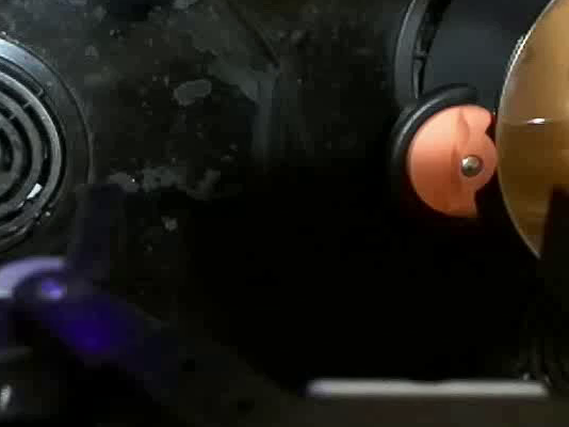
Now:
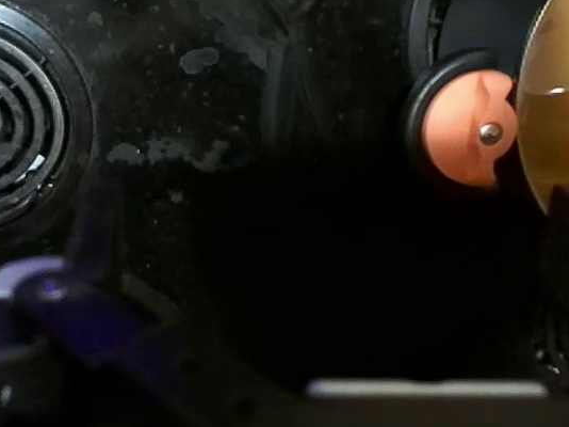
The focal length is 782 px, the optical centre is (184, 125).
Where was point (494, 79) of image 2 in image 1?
[475, 113]
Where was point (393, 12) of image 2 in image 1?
[380, 44]
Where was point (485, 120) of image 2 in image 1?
[466, 152]
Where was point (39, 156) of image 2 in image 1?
[37, 185]
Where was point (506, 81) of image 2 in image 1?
[486, 115]
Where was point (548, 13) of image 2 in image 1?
[528, 46]
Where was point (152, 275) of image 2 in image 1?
[147, 301]
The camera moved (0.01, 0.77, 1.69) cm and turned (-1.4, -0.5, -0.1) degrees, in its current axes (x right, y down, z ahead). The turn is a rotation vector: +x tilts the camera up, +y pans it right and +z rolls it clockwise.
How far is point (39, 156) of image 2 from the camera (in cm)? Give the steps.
Same point in image 1: (37, 185)
Lens distortion: small
With the camera's turn undone = (37, 185) rotated by (1.4, 0.5, 0.1) degrees = (44, 165)
Parallax in y = 165 − 156 = 9 px, too small to triangulate
Depth ≈ 56.7 cm
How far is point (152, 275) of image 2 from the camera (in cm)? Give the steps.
Same point in image 1: (147, 301)
Lens distortion: small
With the camera's turn undone = (147, 301) rotated by (1.4, 0.5, 0.1) degrees = (154, 281)
Parallax in y = 281 − 275 = 6 px, too small to triangulate
Depth ≈ 59.6 cm
